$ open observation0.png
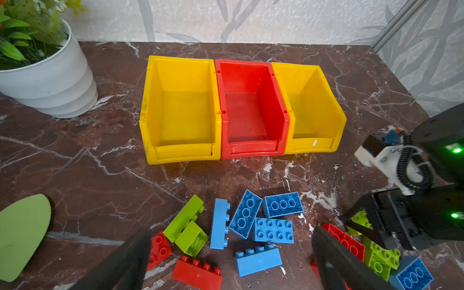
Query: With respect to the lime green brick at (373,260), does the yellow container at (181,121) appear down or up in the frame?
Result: Up.
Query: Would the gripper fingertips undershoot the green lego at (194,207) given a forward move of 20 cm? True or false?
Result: False.
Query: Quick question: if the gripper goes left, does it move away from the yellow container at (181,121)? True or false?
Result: False.
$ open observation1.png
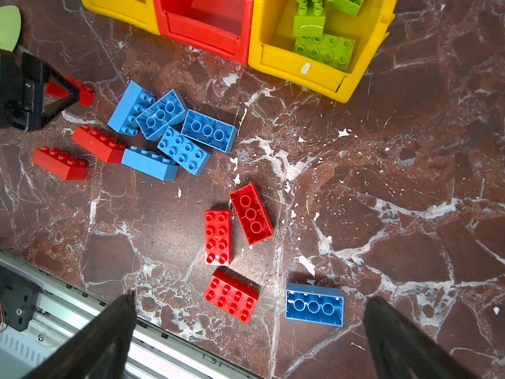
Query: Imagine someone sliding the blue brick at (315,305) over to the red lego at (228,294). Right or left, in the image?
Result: Left.
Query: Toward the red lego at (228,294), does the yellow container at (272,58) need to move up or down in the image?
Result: Down.
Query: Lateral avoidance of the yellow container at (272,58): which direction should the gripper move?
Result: Left.
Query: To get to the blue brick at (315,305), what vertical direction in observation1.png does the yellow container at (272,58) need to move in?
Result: Down.
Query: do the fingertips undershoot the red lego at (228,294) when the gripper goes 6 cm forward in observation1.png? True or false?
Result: True.
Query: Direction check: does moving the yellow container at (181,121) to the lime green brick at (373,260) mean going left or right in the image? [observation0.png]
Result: Right.
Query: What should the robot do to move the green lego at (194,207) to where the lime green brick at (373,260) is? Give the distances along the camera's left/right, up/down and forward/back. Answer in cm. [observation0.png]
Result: Right 28.6 cm, down 8.8 cm and forward 2.1 cm.
